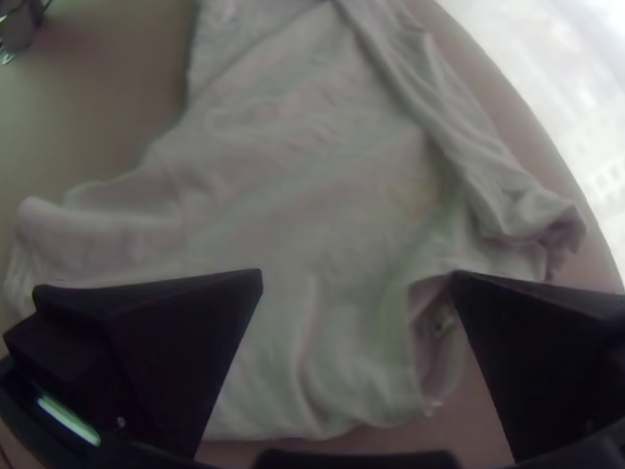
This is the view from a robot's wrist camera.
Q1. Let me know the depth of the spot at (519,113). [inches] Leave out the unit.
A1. 13.2

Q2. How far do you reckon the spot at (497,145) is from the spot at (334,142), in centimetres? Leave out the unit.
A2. 18.3

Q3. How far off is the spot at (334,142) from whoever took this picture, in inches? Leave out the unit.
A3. 9.7

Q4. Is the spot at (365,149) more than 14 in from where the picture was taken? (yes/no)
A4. No

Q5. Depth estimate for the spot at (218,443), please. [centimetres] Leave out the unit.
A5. 15.8

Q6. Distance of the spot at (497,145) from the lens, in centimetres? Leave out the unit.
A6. 27.5

